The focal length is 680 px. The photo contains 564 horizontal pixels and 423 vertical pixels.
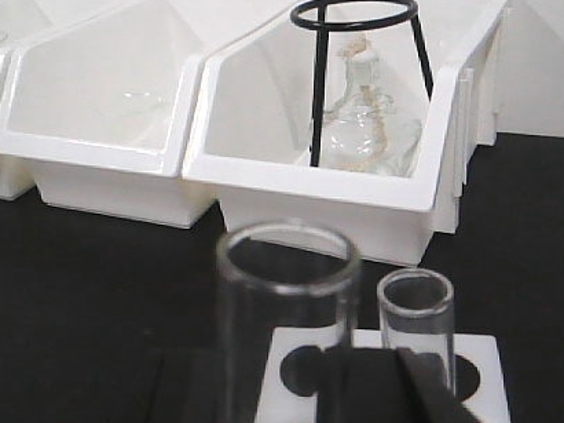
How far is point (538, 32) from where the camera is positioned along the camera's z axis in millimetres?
515

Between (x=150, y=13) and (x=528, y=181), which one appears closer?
(x=528, y=181)

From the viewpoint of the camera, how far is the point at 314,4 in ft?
1.530

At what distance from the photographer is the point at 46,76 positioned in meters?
0.502

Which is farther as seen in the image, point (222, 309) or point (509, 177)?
point (509, 177)

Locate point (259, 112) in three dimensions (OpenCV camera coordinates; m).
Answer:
(-0.016, -0.069, 0.477)

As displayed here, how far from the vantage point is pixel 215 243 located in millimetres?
445

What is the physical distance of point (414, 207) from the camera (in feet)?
1.165

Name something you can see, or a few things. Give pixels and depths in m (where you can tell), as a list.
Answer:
- black tripod stand (321, 80): 0.425 m
- clear test tube (288, 306)
- white rack (486, 391): 0.263 m

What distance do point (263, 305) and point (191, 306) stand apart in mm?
304

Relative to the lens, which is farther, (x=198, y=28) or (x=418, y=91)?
(x=198, y=28)

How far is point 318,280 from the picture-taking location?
0.307 feet

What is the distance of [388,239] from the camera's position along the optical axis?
15.56 inches

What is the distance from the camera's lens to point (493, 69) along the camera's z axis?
1.623ft

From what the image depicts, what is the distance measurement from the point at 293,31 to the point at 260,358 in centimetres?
44.2

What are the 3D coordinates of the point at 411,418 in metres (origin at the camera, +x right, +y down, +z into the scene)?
(0.017, 0.028, 0.092)

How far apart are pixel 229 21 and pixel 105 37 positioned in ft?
0.363

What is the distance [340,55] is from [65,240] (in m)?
0.222
